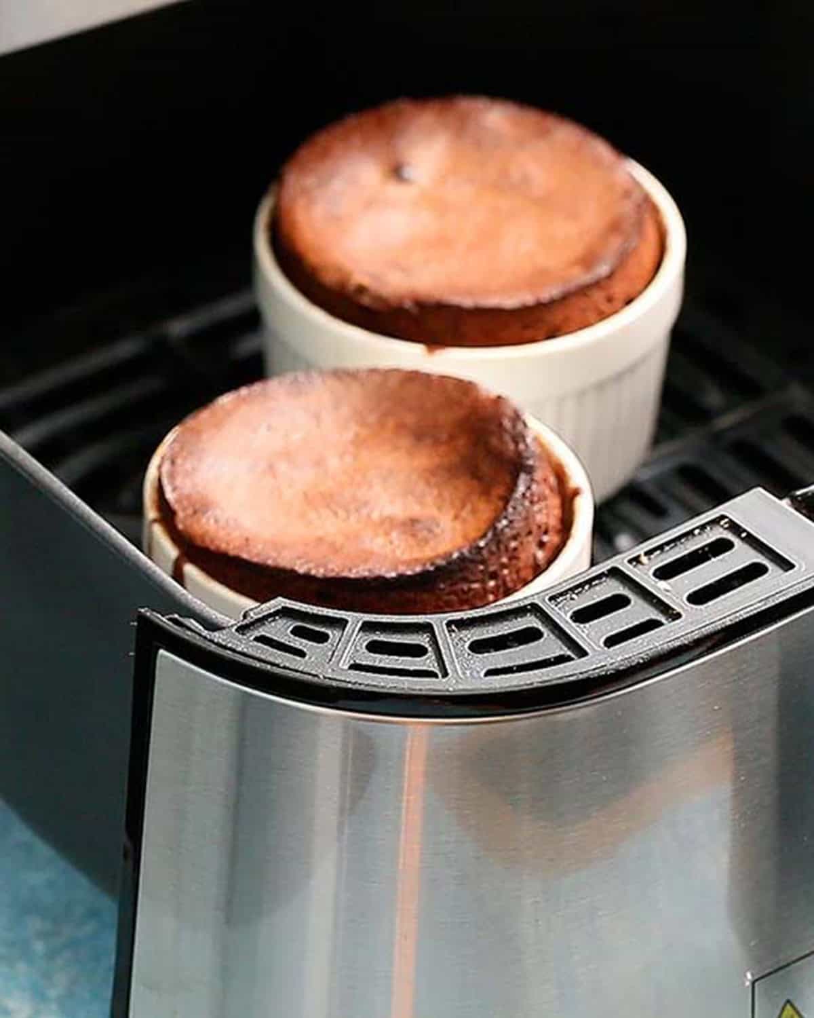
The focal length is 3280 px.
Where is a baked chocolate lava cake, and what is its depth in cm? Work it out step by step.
Location: (363, 492)
Opposite edges: (159, 480), (568, 504)
Apparent span = sqrt((568 - 159)**2 + (504 - 480)**2) = 410 px
True span ~ 8.2 cm
Distance from the camera = focal length * true span / apparent span = 3280 * 8.2 / 410 = 65.6 cm
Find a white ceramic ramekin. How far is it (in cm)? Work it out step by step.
Location: (241, 602)
Opposite edges: (146, 551), (592, 517)
Apparent span = sqrt((592 - 146)**2 + (551 - 517)**2) = 447 px
True span ~ 9.0 cm
Distance from the camera = focal length * true span / apparent span = 3280 * 9.0 / 447 = 66.0 cm
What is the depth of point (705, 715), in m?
0.56
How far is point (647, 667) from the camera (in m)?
0.55
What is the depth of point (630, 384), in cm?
73.3
